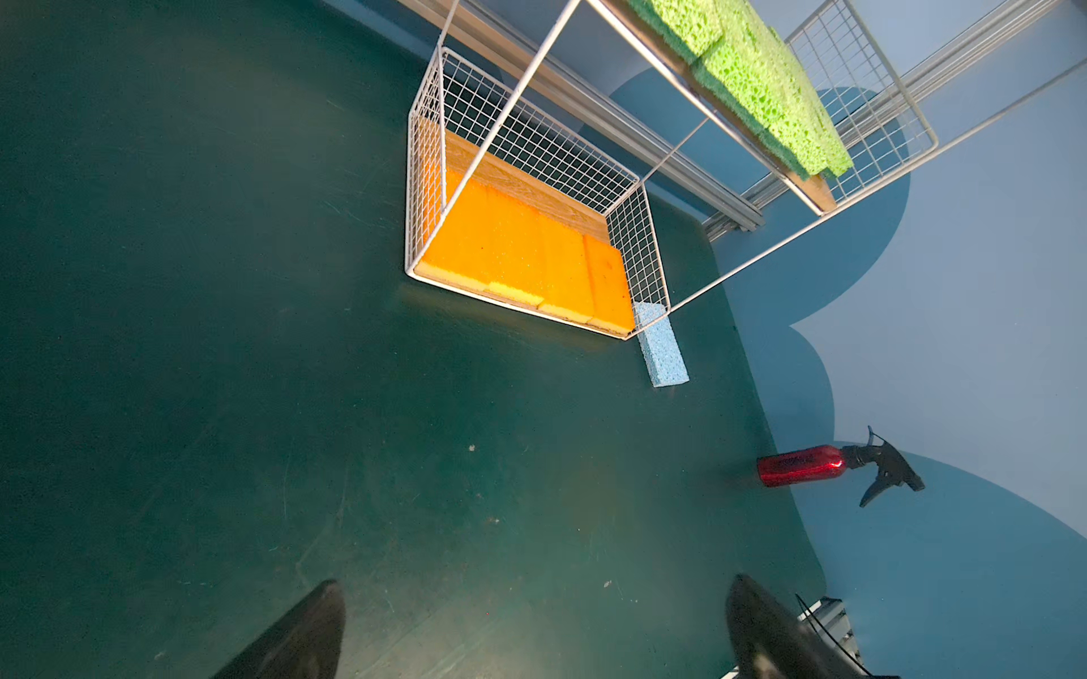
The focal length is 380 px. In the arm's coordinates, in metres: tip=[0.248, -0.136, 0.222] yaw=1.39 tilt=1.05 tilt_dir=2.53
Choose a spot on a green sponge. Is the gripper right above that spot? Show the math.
Green sponge: at (741, 62)
Spot straight below the gripper: (344, 579)
Gap right in the picture: about 0.088 m
Gap up in the picture: about 0.220 m
Picture right, in the arm's axes = (cos(yaw), sin(yaw)) = (cos(1.39), sin(1.39)) = (0.180, 0.984)
Picture up, in the arm's axes = (-sin(yaw), cos(yaw)) = (-0.984, 0.180)
Move = gap right * picture right + gap up * picture up = 0.088 * (0.180, 0.984) + 0.220 * (-0.984, 0.180) = (-0.201, 0.126) m
New position = tip + move = (0.248, -0.136) + (-0.201, 0.126) = (0.047, -0.010) m
Distance to move = sqrt((-0.201)^2 + 0.126^2) = 0.237 m
Lined up (within 0.02 m)? 0.237 >= 0.02, so no
